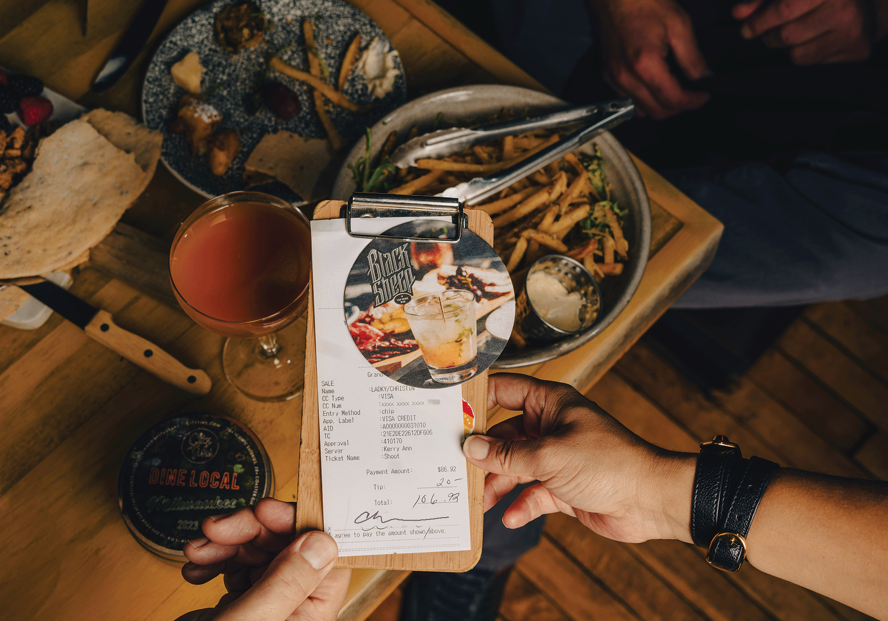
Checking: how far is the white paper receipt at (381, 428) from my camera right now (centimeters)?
Close to 34.0 centimeters.
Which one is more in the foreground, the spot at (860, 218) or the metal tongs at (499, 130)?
The metal tongs at (499, 130) is nearer.
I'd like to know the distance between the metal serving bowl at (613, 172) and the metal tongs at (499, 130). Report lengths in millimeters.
About 99 millimeters apart.
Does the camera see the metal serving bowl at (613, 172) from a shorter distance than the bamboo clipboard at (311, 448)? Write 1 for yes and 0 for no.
0
